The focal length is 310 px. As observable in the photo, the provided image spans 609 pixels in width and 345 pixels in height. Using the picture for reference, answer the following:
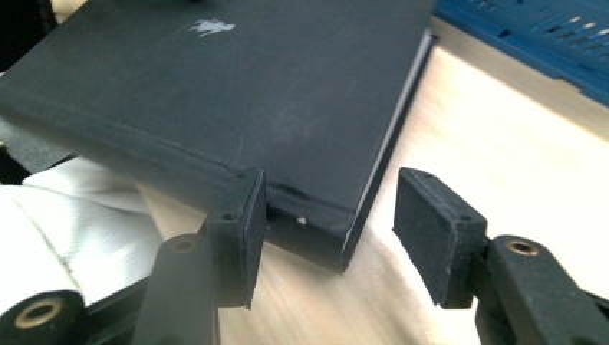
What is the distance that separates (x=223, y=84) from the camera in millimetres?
137

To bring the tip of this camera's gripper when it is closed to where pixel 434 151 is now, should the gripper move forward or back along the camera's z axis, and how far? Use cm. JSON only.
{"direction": "forward", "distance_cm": 3.5}

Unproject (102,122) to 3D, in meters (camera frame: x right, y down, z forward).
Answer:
(-0.086, -0.021, 0.132)

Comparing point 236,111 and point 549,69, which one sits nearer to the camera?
point 236,111

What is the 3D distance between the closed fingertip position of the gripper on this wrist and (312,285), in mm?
43

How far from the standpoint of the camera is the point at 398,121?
155mm

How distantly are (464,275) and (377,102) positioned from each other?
0.221 feet

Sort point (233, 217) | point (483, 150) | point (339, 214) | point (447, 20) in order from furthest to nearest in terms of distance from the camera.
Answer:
point (447, 20), point (483, 150), point (339, 214), point (233, 217)

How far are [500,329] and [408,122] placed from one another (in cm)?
11.2

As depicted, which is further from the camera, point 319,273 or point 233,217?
point 319,273

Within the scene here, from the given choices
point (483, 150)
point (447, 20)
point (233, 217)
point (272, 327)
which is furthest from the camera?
point (447, 20)

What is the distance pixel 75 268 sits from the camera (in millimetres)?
183

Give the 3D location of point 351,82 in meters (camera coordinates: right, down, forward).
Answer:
(0.019, -0.036, 0.124)

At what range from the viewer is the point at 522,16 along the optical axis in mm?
156

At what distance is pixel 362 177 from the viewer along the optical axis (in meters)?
0.099

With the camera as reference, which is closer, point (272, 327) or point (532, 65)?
point (272, 327)

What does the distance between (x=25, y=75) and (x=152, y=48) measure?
71mm

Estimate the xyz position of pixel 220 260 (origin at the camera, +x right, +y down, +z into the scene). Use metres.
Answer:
(-0.018, 0.019, 0.068)

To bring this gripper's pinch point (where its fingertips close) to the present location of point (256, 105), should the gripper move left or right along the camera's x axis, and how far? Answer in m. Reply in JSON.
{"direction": "left", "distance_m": 0.028}

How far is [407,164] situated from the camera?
5.77 inches

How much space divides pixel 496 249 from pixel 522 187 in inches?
3.43

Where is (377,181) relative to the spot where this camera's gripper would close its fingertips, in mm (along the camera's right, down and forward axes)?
(23, -2, 25)

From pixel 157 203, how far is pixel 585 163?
0.651ft

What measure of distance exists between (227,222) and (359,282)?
0.077m

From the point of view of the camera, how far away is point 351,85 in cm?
12.4

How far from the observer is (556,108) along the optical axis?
0.148 m

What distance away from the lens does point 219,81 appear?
5.46 inches
